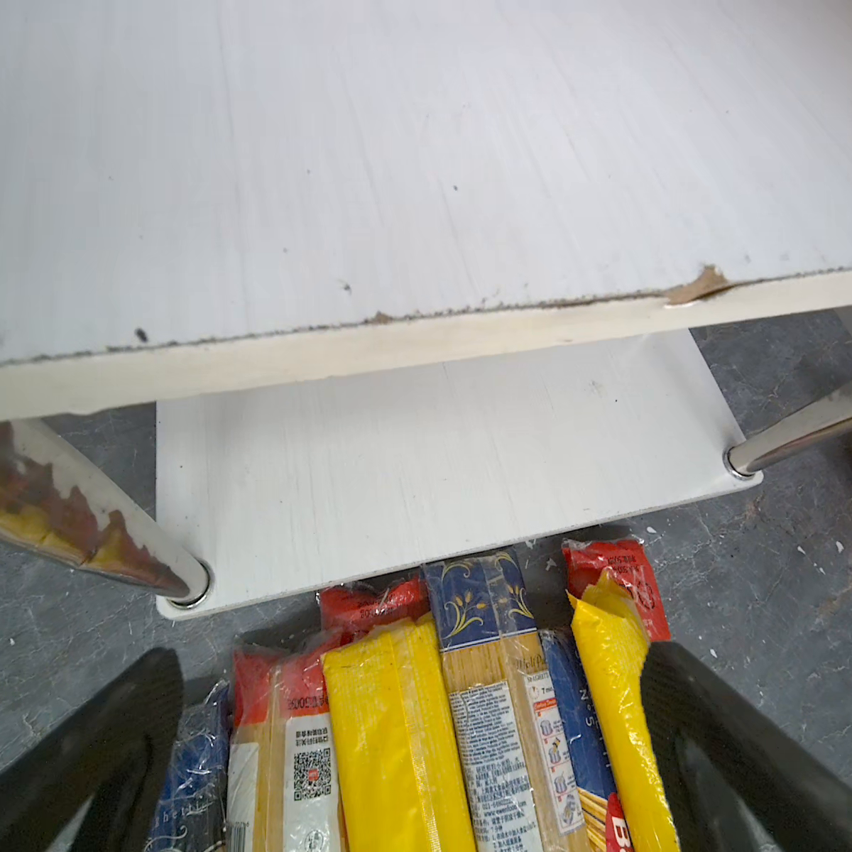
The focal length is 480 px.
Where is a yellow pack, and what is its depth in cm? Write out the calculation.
Location: (403, 796)
Opposite edges: (336, 754), (453, 733)
Size in the image = √((453 − 336)² + (754 − 733)²) = 119 px
Physical size ≈ 7.4 cm
Depth = focal length × physical size / size in the image = 480 × 7.4 / 119 = 29.8 cm
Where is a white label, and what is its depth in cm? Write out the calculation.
Location: (483, 711)
Opposite edges: (465, 777), (526, 766)
Size in the image = √((526 − 465)² + (777 − 766)²) = 62 px
Physical size ≈ 3.9 cm
Depth = focal length × physical size / size in the image = 480 × 3.9 / 62 = 30.2 cm
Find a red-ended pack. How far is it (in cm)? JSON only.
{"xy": [593, 557], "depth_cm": 40.2}
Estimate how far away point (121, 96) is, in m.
0.10
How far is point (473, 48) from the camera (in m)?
0.13
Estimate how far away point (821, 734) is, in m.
0.41
